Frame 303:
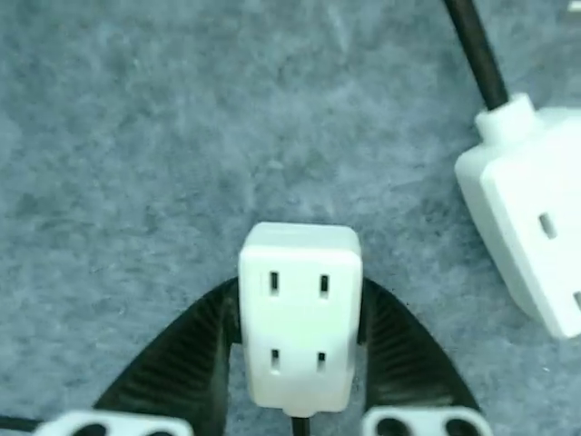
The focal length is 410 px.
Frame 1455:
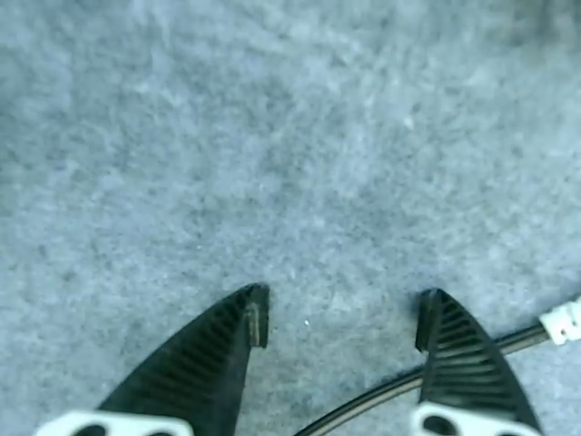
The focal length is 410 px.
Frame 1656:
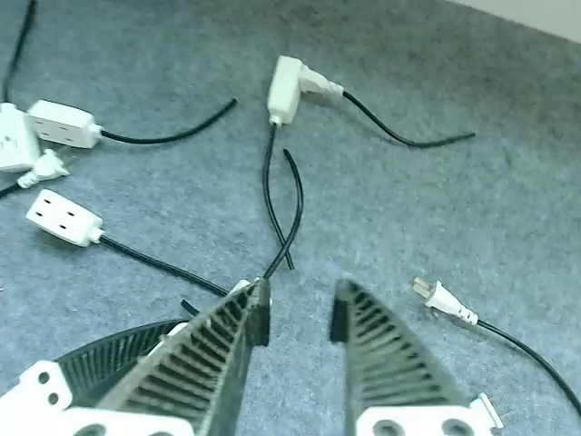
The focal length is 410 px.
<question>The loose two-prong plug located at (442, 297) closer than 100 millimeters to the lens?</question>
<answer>No</answer>
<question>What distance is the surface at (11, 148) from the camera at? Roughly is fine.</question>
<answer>352 millimeters</answer>
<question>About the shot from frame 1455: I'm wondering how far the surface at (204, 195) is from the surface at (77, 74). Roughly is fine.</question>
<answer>44 millimeters</answer>
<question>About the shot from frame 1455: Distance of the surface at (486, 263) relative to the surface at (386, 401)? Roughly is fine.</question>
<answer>57 millimeters</answer>
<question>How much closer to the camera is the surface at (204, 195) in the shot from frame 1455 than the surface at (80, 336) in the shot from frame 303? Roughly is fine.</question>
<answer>30 millimeters</answer>
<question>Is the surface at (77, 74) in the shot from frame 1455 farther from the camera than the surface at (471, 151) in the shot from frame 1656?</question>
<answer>No</answer>
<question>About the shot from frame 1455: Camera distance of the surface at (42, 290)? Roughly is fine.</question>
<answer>130 millimeters</answer>
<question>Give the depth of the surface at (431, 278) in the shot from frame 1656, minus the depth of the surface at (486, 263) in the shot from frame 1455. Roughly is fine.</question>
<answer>203 millimeters</answer>
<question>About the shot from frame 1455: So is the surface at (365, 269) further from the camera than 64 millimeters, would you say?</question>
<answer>Yes</answer>
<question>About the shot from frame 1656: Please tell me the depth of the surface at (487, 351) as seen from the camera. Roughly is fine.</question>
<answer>311 millimeters</answer>
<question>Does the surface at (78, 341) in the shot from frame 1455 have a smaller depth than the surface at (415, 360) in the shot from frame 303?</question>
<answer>No</answer>
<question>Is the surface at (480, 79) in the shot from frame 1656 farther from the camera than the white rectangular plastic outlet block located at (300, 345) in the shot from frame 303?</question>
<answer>Yes</answer>
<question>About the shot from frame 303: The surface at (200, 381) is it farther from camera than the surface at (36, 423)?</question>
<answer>No</answer>
